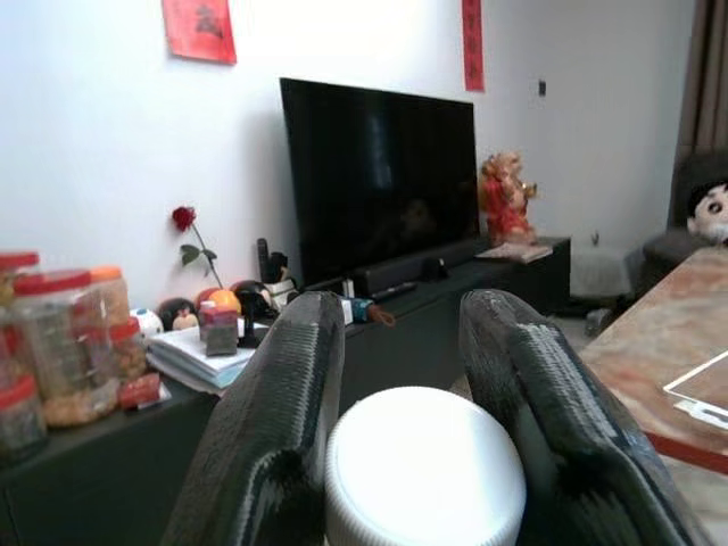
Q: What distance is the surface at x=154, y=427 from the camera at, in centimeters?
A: 83.7
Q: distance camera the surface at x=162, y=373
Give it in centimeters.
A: 100.5
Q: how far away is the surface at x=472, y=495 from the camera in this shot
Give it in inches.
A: 2.3
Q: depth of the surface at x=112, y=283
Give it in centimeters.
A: 95.7
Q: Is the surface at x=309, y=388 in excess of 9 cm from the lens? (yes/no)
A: No
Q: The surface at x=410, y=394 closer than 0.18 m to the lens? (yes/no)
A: Yes
